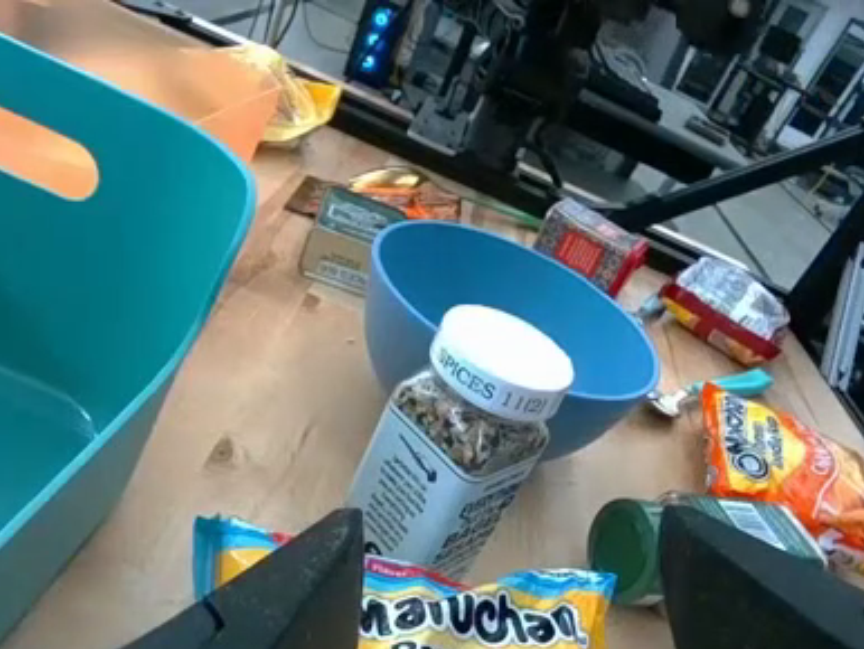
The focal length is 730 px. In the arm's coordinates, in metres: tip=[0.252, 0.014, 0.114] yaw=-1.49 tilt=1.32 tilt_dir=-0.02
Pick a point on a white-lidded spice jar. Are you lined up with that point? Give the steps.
White-lidded spice jar: pixel (455, 437)
Spot straight below the gripper: below the image
Error right in the image ≈ 0.012 m
Error up in the image ≈ 0.095 m
Image right, in the arm's axes = (cos(yaw), sin(yaw)) = (cos(-1.49), sin(-1.49)) = (0.081, -0.997)
Image up, in the arm's axes = (-sin(yaw), cos(yaw)) = (0.997, 0.081)
Move = error right × image right + error up × image up = 0.012 × (0.081, -0.997) + 0.095 × (0.997, 0.081) = (0.096, -0.004) m
Target = tip + move = (0.252, 0.014) + (0.096, -0.004) = (0.348, 0.010) m
Distance to move = √(0.096² + (-0.004)²) = 0.096 m
Lined up (within 0.02 m)? 0.096 ≥ 0.02, so no
